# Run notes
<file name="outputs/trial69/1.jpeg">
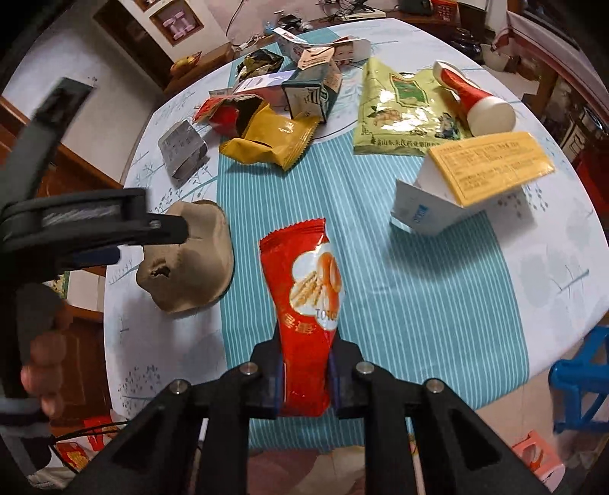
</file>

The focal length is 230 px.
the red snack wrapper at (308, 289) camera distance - 10.7 centimeters.
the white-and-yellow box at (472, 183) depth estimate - 10.4 centimeters.
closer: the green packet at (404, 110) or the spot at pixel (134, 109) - The green packet at (404, 110).
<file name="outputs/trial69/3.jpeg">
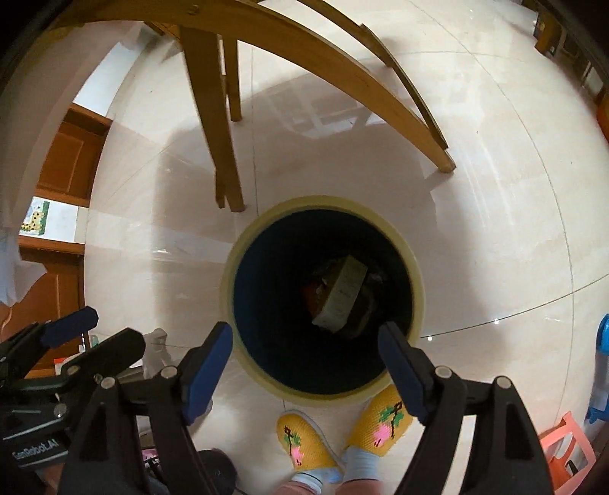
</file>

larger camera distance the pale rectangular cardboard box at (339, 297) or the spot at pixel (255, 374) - The pale rectangular cardboard box at (339, 297).
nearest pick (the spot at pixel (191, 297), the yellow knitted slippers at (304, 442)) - The yellow knitted slippers at (304, 442).
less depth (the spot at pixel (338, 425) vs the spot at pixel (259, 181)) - The spot at pixel (338, 425).
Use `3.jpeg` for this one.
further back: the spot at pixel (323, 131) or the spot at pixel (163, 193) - The spot at pixel (163, 193).
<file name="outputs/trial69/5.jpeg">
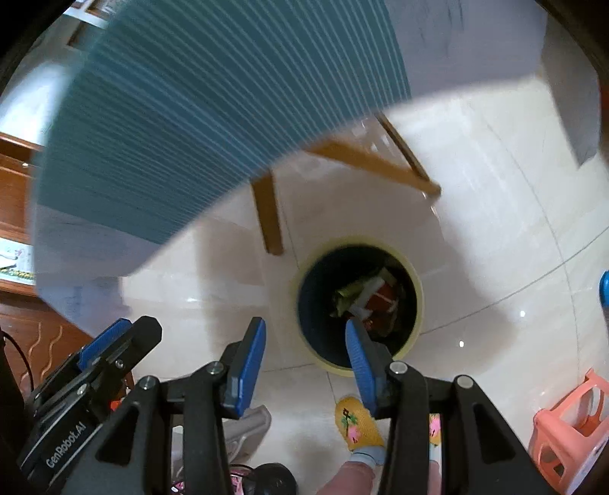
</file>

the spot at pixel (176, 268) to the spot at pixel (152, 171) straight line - 108.1 centimeters.
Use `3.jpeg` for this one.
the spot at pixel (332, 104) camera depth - 52.3 centimeters.
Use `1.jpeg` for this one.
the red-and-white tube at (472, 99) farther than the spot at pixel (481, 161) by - 2.5 centimeters.
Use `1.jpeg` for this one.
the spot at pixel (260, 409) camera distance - 7.1 centimeters.
